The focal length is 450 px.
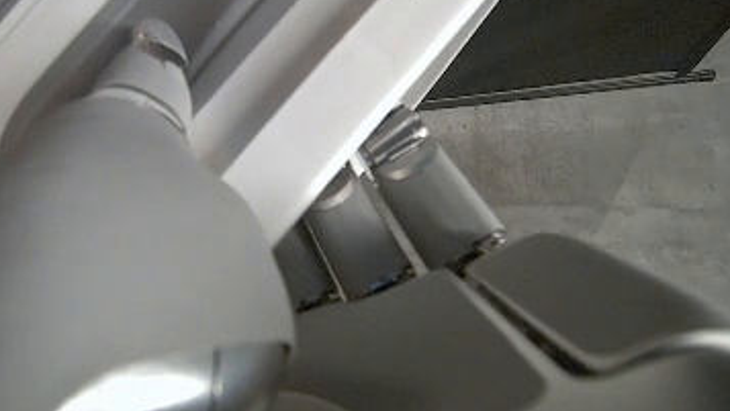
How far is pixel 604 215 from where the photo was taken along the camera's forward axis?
112.4 centimetres

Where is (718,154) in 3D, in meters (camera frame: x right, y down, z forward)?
(0.695, -0.101, 1.141)

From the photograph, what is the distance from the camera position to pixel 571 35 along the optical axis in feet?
3.129

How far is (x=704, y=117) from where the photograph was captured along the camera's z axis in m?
1.169

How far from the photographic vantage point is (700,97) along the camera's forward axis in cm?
118.6

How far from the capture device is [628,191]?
44.68 inches

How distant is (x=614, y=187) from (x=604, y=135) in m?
0.114

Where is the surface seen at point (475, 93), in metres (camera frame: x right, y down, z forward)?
(0.236, -0.238, 1.126)

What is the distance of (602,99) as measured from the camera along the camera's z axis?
3.967ft

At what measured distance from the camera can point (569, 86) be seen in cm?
111.8

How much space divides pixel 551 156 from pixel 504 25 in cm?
37.2

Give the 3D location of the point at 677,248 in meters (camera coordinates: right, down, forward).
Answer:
(0.593, 0.075, 1.089)

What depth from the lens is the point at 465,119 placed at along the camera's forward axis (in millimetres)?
1232

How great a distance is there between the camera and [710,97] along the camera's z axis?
1.184 metres
